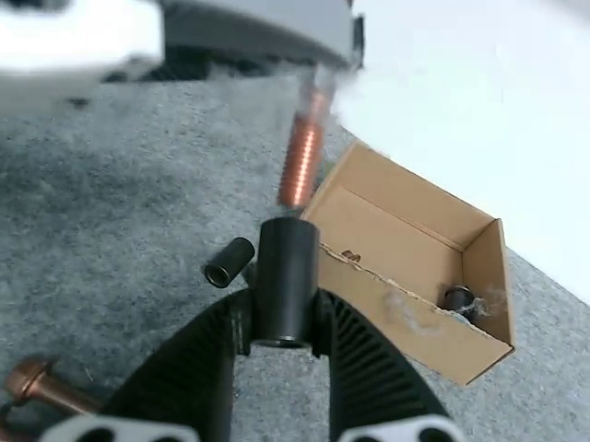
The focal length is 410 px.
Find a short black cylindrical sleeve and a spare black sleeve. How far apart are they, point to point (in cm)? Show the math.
Short black cylindrical sleeve: at (288, 277), depth ≈ 12.6 cm
Spare black sleeve: at (229, 262), depth ≈ 25.6 cm
Difference across the image ≈ 4.3 cm
Depth difference = 25.6 − 12.6 = 13.0 cm
Total distance = √(difference across the image² + depth difference²) = √(4.3² + 13.0²) = 13.7 cm
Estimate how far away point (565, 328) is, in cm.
37.4
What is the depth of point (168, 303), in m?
0.24
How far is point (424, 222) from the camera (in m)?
0.39
